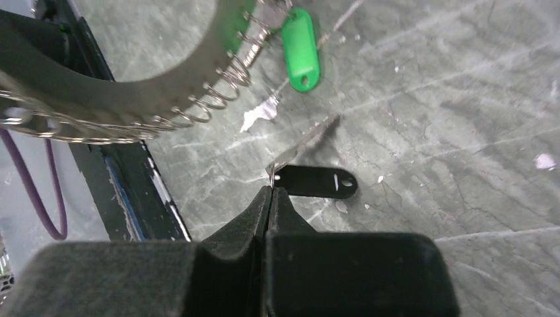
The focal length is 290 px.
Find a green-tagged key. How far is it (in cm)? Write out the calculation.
Position in the image: (298, 34)
Endpoints: (285, 52), (316, 47)
Size in the image = √((316 - 285)² + (52 - 47)²) = 31 px
Physical size ≈ 1.9 cm
Distance = focal length × physical size / size in the image = 290 × 1.9 / 31 = 17.8 cm
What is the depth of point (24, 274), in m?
0.03
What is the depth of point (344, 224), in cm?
17.0
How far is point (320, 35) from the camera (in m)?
0.17
